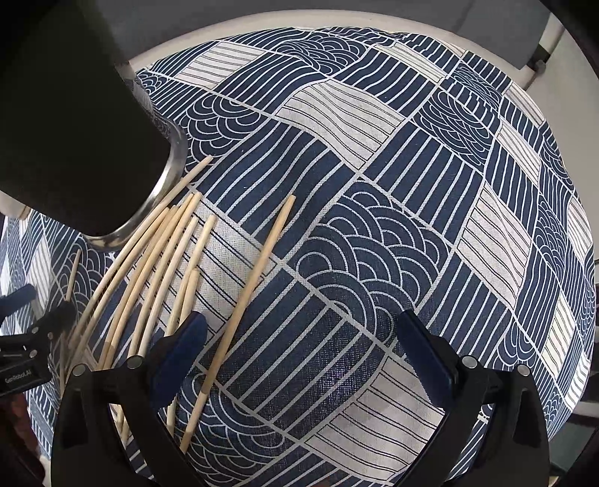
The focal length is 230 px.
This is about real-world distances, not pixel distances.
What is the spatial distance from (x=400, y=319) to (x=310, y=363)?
2.02 inches

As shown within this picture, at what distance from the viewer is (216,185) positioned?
13.3 cm

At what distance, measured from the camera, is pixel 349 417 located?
100 millimetres

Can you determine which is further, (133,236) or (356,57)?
(356,57)

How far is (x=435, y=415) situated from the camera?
96 mm

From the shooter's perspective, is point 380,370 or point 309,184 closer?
point 380,370

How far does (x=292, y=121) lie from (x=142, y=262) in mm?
138

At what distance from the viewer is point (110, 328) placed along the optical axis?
0.363 ft

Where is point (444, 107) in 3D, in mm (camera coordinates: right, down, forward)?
(134, -129, 149)

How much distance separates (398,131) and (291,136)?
0.257 ft

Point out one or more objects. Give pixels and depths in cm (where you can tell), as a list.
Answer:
- round tabletop (241,39)
- blue-and-white patterned cloth (393,232): 12.4 cm

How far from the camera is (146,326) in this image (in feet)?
0.364

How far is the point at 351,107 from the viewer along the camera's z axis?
0.481ft

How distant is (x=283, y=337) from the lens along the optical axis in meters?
0.112

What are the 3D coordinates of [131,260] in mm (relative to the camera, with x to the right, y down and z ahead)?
(-109, 7, 122)

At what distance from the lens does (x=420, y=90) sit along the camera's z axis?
153 millimetres

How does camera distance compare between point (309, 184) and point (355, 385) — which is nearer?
point (355, 385)

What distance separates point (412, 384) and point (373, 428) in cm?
3.4
